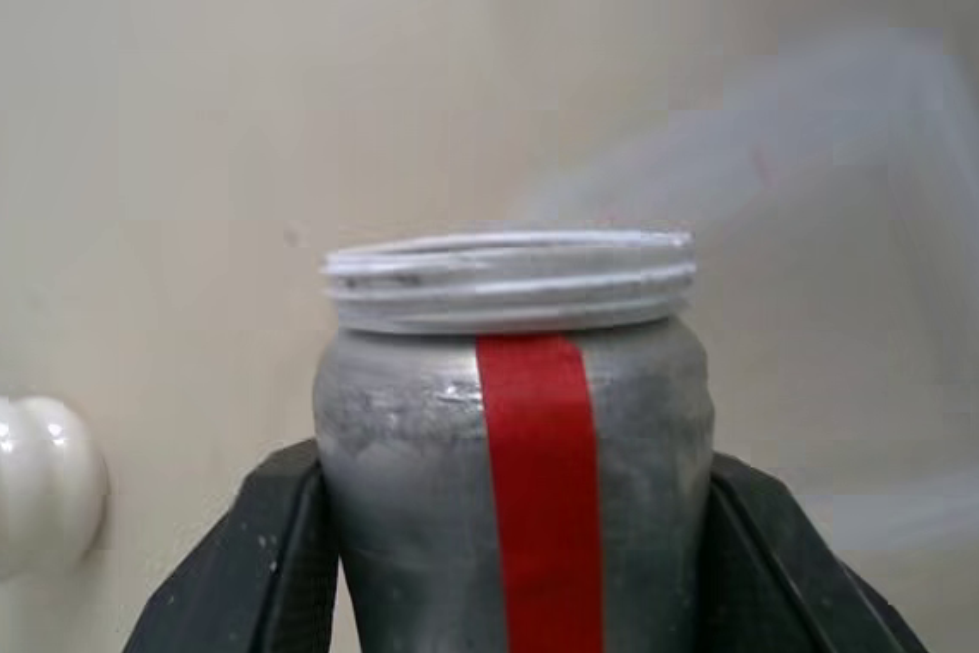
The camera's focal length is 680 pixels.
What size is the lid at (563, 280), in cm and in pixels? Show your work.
True size ≈ 3.9 cm
Edge pixels: (329, 286), (691, 278)
Size in pixels = √((691 − 329)² + (286 − 278)²) = 362 px
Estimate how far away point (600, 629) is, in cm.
6.8
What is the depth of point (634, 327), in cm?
7.0
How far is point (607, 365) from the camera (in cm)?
6.6
